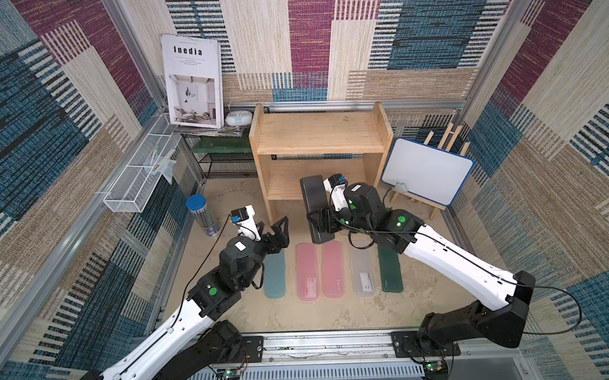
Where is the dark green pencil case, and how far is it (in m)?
(391, 281), 0.862 m
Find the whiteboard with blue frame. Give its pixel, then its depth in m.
(442, 175), 0.923 m
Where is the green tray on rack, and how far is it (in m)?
(205, 144), 1.010 m
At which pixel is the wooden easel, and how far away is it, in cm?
(452, 142), 90.0 cm
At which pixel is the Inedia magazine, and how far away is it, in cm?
(194, 64), 77.2 cm
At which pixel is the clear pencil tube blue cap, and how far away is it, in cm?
(196, 204), 86.6 cm
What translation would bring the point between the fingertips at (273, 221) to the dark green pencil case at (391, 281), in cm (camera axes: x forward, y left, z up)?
16.4, -40.0, -23.1
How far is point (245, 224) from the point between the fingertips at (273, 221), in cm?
12.0
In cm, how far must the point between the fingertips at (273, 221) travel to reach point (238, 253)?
21.9
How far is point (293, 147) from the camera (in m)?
0.709
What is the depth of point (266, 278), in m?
0.895
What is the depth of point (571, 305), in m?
0.615
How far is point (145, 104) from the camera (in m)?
0.861
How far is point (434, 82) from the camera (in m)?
0.912
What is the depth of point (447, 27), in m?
0.772
